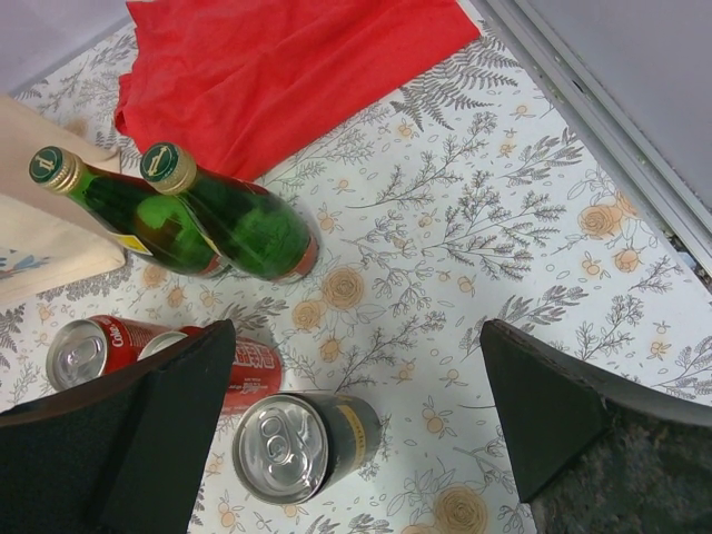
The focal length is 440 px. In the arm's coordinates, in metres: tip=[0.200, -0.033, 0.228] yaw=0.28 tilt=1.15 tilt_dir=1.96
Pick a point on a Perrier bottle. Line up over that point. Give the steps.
Perrier bottle: pixel (149, 223)
Going straight down, the gripper lands at: (427, 362)
Gap right in the picture: about -0.189 m
Gap up in the picture: about 0.098 m
Picture right, in the arm's axes = (cos(yaw), sin(yaw)) = (cos(0.28), sin(0.28)) = (0.961, 0.276)
Picture up, in the arm's axes = (-sin(yaw), cos(yaw)) = (-0.276, 0.961)
Move = gap right * picture right + gap up * picture up = -0.189 * (0.961, 0.276) + 0.098 * (-0.276, 0.961) = (-0.209, 0.042) m
New position = tip + move = (0.200, -0.033) + (-0.209, 0.042) = (-0.009, 0.009) m
Length of the move = sqrt((-0.209)^2 + 0.042^2) = 0.213 m
Lined up to begin with (within 0.02 m)? 0.213 >= 0.02, so no
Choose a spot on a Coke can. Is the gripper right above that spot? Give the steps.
Coke can: pixel (90, 347)
Going straight down, the gripper lands at: (427, 362)
Gap right in the picture: about -0.227 m
Gap up in the picture: about 0.007 m
Picture right, in the arm's axes = (cos(yaw), sin(yaw)) = (cos(0.28), sin(0.28)) = (0.961, 0.276)
Picture up, in the arm's axes = (-sin(yaw), cos(yaw)) = (-0.276, 0.961)
Move = gap right * picture right + gap up * picture up = -0.227 * (0.961, 0.276) + 0.007 * (-0.276, 0.961) = (-0.220, -0.056) m
New position = tip + move = (0.200, -0.033) + (-0.220, -0.056) = (-0.020, -0.089) m
Length of the move = sqrt((-0.220)^2 + (-0.056)^2) = 0.227 m
Lined up (within 0.02 m)? 0.227 >= 0.02, so no
